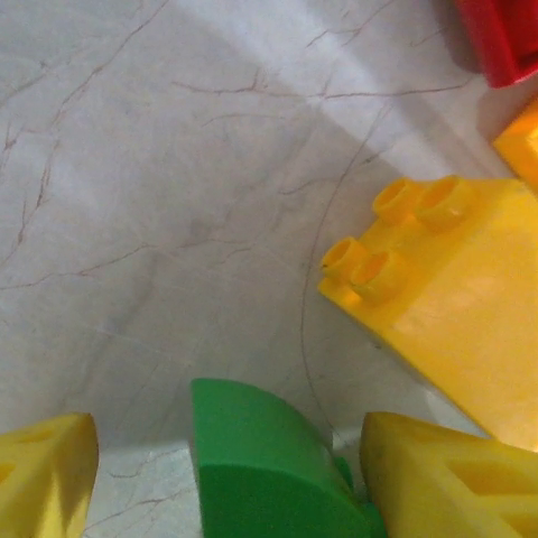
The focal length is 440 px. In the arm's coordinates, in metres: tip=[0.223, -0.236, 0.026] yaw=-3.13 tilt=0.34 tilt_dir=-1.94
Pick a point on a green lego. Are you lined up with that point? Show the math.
Green lego: pixel (271, 481)
Where the gripper would land: (228, 436)
Error right in the picture ≈ 0.003 m
Error up in the picture ≈ 0.005 m, ignoring height (the point only appears below the landing spot because of the viewpoint)
Picture right, in the arm's axes = (cos(yaw), sin(yaw)) = (cos(-3.13), sin(-3.13)) = (-1.000, -0.012)
Picture up, in the arm's axes = (-sin(yaw), cos(yaw)) = (0.012, -1.000)
Move = error right × picture right + error up × picture up = 0.003 × (-1.000, -0.012) + 0.005 × (0.012, -1.000) = (-0.003, -0.005) m
Target = tip + move = (0.223, -0.236) + (-0.003, -0.005) = (0.220, -0.241) m
Length of the move = √((-0.003)² + (-0.005)²) = 0.006 m
Lined up (within 0.02 m)? 0.006 < 0.02, so yes
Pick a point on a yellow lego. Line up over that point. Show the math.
Yellow lego: pixel (466, 275)
Where the gripper would land: (228, 436)
Error right in the picture ≈ 0.033 m
Error up in the picture ≈ 0.038 m
Picture right, in the arm's axes = (cos(yaw), sin(yaw)) = (cos(-3.13), sin(-3.13)) = (-1.000, -0.012)
Picture up, in the arm's axes = (-sin(yaw), cos(yaw)) = (0.012, -1.000)
Move = error right × picture right + error up × picture up = 0.033 × (-1.000, -0.012) + 0.038 × (0.012, -1.000) = (-0.033, -0.038) m
Target = tip + move = (0.223, -0.236) + (-0.033, -0.038) = (0.190, -0.274) m
Length of the move = √((-0.033)² + (-0.038)²) = 0.050 m
Lined up before moving (within 0.02 m)? 0.050 ≥ 0.02, so no
